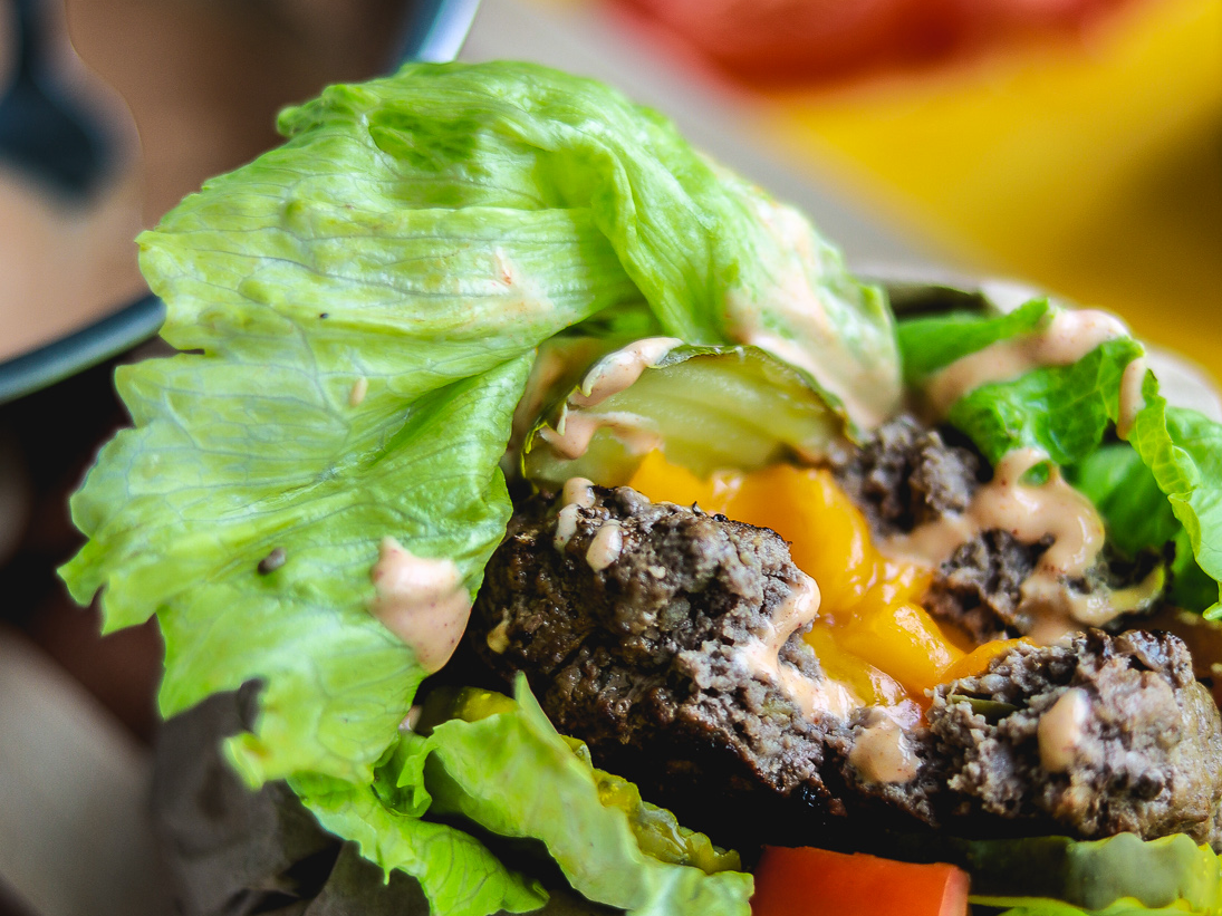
Is the lettuce wrapped burger less than 20cm from the camera?
Answer: No
Estimate, in the real 3D scene, the distance from the lettuce wrapped burger @ x=750, y=639 to the pickle slice @ x=681, y=418. [cm] Digits only.
Answer: 3.2
From the green pickle chip @ x=1117, y=886, how far is the beef patty @ x=796, y=738 in cm? Digits only.
Answer: 4.0
In this photo, does the green pickle chip @ x=1117, y=886 lie less than 14cm from the point the shot was taken from?
Answer: No
Along the viewing direction, how far away is the beef patty @ x=796, y=738 in cm? Digits only.
Answer: 34.5
Can you tell how far the pickle slice @ x=681, y=418 is from the camera in cm? Digits only.
Answer: 36.3
Based on this photo, what's the distance between point x=1129, y=527 and point x=342, y=695 in cm? Digits only.
Answer: 10.0
